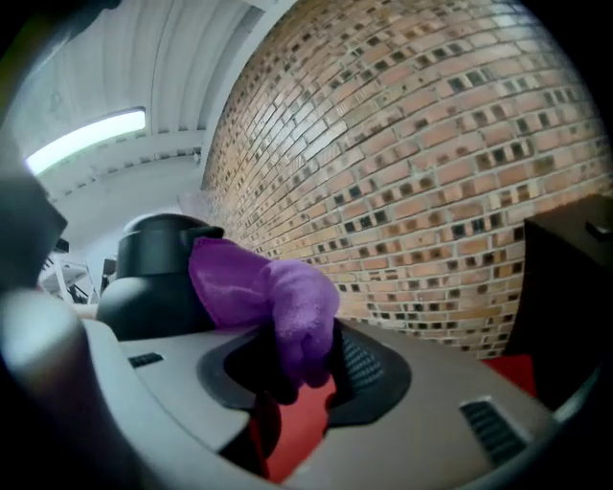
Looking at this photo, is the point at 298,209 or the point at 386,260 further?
the point at 298,209

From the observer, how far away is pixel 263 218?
3.285 ft

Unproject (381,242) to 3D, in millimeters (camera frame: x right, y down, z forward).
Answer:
(303, 0, 526)

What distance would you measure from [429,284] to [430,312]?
149 mm

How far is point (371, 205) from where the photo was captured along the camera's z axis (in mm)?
503

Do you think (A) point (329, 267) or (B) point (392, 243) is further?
(A) point (329, 267)

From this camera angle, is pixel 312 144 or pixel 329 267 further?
pixel 329 267

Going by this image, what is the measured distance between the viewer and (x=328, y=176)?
1.880 ft

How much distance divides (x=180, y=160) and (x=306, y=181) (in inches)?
82.88

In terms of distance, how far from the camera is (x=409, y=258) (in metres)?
0.47

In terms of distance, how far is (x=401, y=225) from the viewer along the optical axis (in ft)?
1.49

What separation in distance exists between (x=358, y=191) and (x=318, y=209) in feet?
0.70

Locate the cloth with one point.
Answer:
(273, 297)

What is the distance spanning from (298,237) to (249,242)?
26.81 inches

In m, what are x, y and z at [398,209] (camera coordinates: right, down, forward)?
(0.327, -0.116, 0.442)

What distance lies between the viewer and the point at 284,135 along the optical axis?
2.050 feet

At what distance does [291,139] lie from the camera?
611 millimetres

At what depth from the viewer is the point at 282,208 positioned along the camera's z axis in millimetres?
834
